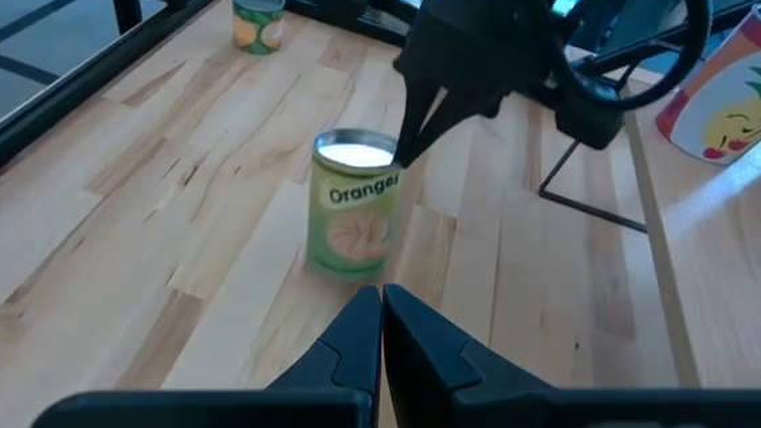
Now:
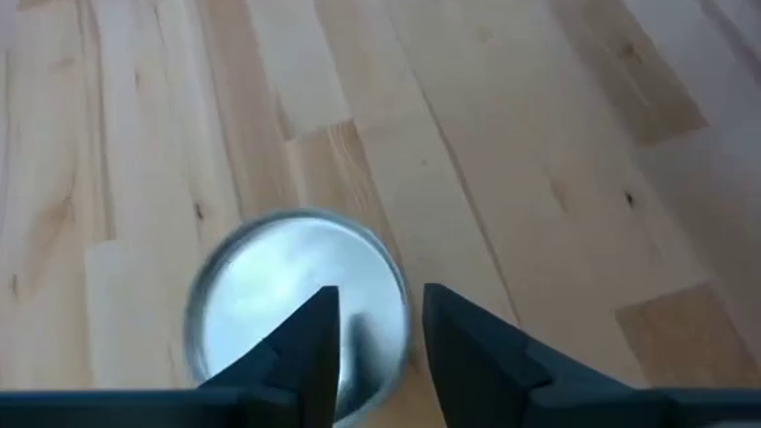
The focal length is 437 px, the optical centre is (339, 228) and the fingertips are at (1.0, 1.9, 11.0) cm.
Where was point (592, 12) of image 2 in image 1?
[607, 258]
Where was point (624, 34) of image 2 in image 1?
[617, 278]
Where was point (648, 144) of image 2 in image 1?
[602, 330]
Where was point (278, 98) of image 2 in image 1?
[424, 184]
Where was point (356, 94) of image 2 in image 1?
[465, 210]
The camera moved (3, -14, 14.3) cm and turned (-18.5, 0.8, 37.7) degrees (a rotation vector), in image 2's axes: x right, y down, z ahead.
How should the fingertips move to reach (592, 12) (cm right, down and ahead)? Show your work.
In image 1: (607, 258)
Lens distortion: small
Without the rotation = (607, 258) rotated by (18.5, -0.8, -37.7) degrees = (536, -62)
Disparity in y = -62 − 12 = -74 px
Pixels from centre = -62 − 228 = -290 px
Depth = (focal length × move down − pixels from centre × move ahead) ÷ disparity = (437 × (-14) − (-290) × 14.3) ÷ (-74) = (-6118 − (-4147)) ÷ (-74) = -1971 ÷ (-74) = 26.6 cm
Right of the camera ≈ 15.6 cm
Down from the camera ≈ -13.4 cm
From the fingertips = (right, down, depth) − fingertips = (15.6, -13.4, 26.6) − (1.0, 1.9, 11.0) = (14.6, -15.3, 15.6) cm
Between the fingers? no
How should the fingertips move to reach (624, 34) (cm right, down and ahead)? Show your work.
In image 1: (617, 278)
Lens distortion: small
Without the rotation = (617, 278) rotated by (18.5, -0.8, -37.7) degrees = (555, -49)
Disparity in y = -49 − 34 = -83 px
Pixels from centre = -49 − 228 = -277 px
Depth = (focal length × move down − pixels from centre × move ahead) ÷ disparity = (437 × (-14) − (-277) × 14.3) ÷ (-83) = (-6118 − (-3961.1)) ÷ (-83) = -2156.9 ÷ (-83) = 26.0 cm
Right of the camera ≈ 17.2 cm
Down from the camera ≈ -11.8 cm
From the fingertips = (right, down, depth) − fingertips = (17.2, -11.8, 26.0) − (1.0, 1.9, 11.0) = (16.2, -13.7, 15.0) cm
Between the fingers? no
